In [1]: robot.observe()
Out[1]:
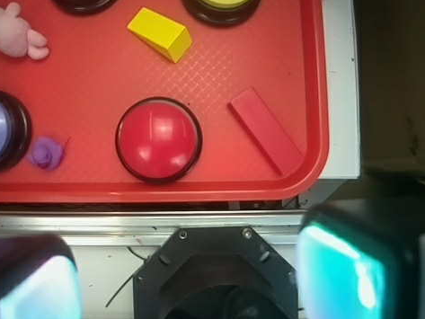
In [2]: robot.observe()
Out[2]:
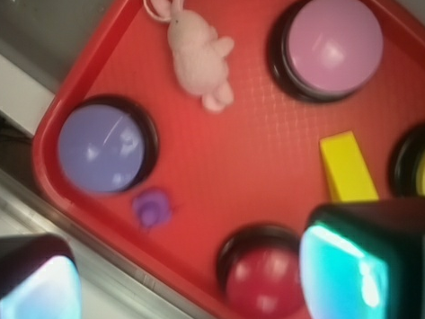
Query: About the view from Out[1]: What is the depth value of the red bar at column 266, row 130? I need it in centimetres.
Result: 32.2 cm
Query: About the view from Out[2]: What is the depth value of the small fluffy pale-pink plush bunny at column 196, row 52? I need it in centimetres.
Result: 23.1 cm
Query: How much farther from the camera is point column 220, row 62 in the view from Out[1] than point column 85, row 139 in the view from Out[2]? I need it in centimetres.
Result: 9.7 cm
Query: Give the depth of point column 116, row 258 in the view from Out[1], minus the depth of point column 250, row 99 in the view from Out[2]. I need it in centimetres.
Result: 4.9 cm
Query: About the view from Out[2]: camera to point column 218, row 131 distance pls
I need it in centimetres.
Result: 26.5 cm
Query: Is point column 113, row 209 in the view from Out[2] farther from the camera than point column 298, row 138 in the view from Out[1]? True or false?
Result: false
